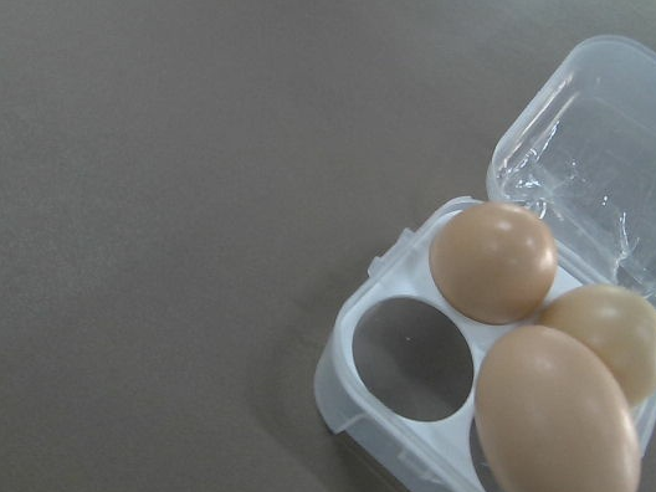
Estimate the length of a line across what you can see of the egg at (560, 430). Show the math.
True span ~ 4.0 cm
Endpoints: (489, 466), (625, 398)
Apparent span = sqrt((625 - 489)**2 + (466 - 398)**2) = 152 px
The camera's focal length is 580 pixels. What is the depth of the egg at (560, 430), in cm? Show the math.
Depth = focal length * true span / apparent span = 580 * 4.0 / 152 = 15.3 cm
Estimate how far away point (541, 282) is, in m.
0.185
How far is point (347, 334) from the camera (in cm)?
17.7
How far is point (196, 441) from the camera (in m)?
0.177
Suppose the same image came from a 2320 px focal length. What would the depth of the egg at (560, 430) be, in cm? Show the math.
Depth = focal length * true span / apparent span = 2320 * 4.0 / 152 = 61.1 cm
